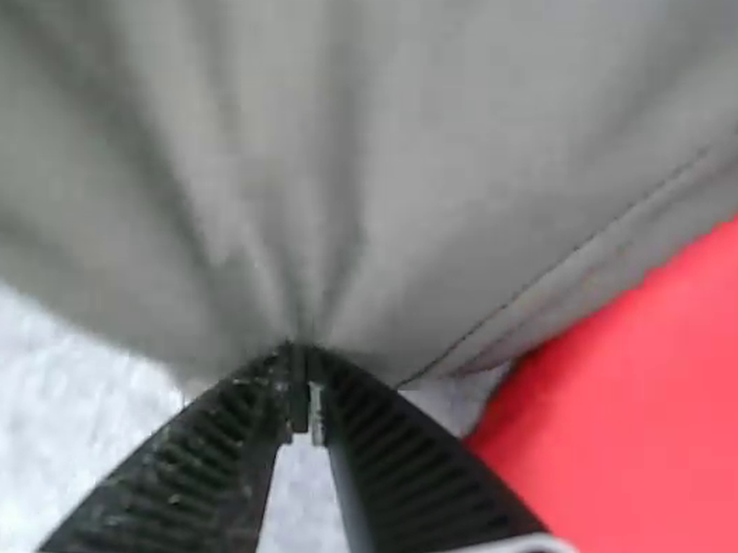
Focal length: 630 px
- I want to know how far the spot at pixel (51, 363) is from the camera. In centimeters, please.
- Around 14.1 cm.
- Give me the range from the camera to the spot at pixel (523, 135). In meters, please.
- Around 0.120 m.
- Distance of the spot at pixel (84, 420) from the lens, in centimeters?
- Around 14.8 cm.
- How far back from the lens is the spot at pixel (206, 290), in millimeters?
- Around 137 mm.
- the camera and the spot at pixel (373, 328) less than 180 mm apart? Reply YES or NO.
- YES.
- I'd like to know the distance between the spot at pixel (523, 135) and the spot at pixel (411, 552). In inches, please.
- Around 3.0 in.
